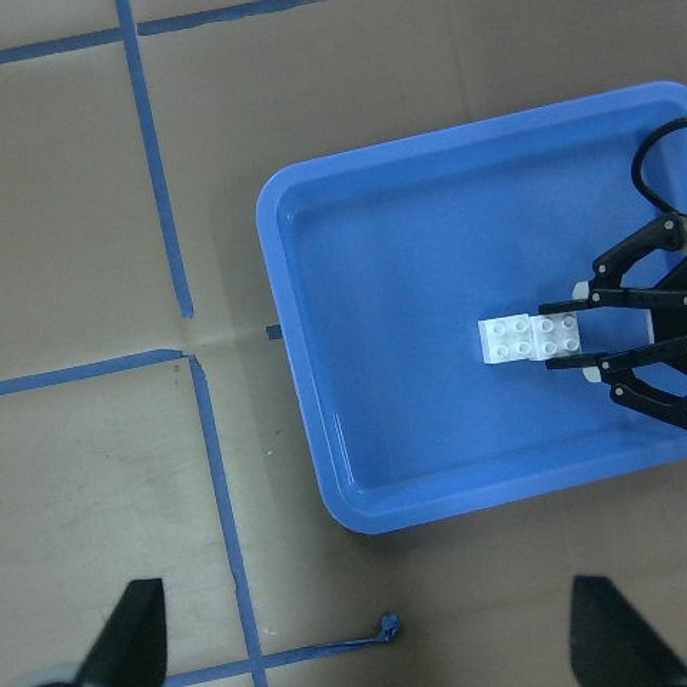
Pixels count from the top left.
How far do I need to slide sideways to line up with the tray at 404,242? Roughly is fine. 50 millimeters to the right.
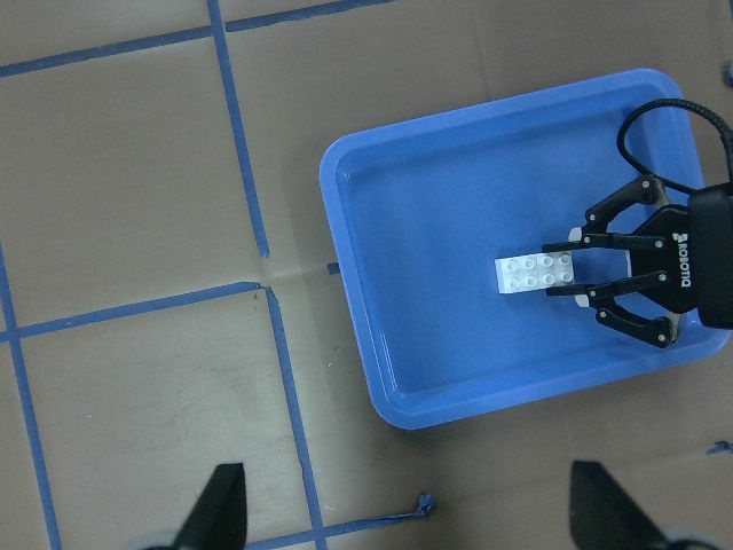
How far do I need to slide sideways to line up with the tray at 436,195? Roughly is fine. 51 millimeters to the right.
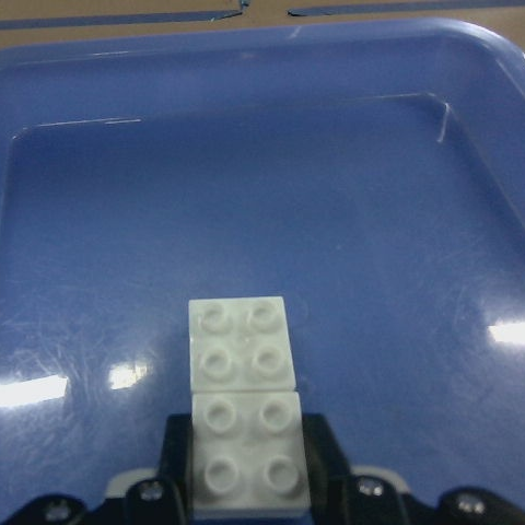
How far do I need to slide sideways to line up with the tray at 358,172? Roughly is fine. 56 millimeters to the right.
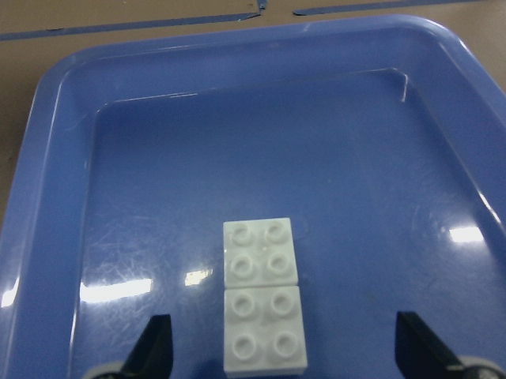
How far do I need to slide sideways to line up with the tray at 357,129? Roughly is fine. 53 millimeters to the right.
